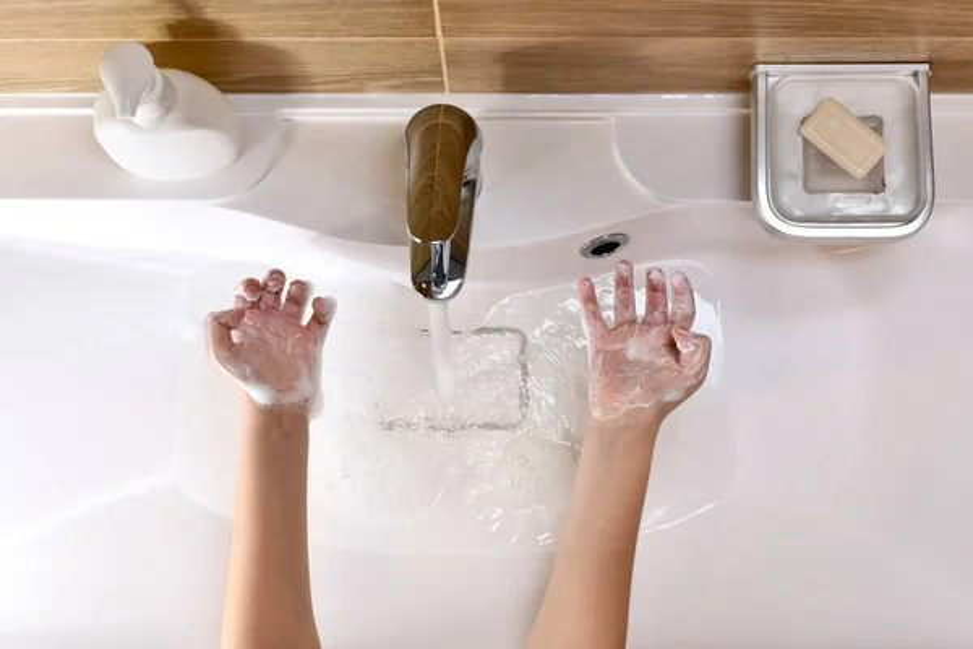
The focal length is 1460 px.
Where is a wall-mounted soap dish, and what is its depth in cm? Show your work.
Pixel: (818, 179)
Edges: (753, 107), (934, 197)
Size in the image = √((934 - 753)² + (197 - 107)²) = 202 px
Real size ≈ 14.2 cm
Depth = focal length · real size / size in the image = 1460 · 14.2 / 202 = 102.6 cm
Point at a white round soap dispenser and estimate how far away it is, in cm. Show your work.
Pixel: (162, 119)
Edges: (101, 78), (232, 163)
Size in the image = √((232 - 101)² + (163 - 78)²) = 156 px
Real size ≈ 10.4 cm
Depth = focal length · real size / size in the image = 1460 · 10.4 / 156 = 97.3 cm
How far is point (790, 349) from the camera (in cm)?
117.9
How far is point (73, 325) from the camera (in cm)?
118.5
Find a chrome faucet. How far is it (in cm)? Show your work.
Pixel: (441, 197)
Edges: (437, 300), (445, 104)
Size in the image = √((445 - 437)² + (300 - 104)²) = 196 px
Real size ≈ 12.4 cm
Depth = focal length · real size / size in the image = 1460 · 12.4 / 196 = 92.4 cm
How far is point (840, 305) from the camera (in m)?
1.170
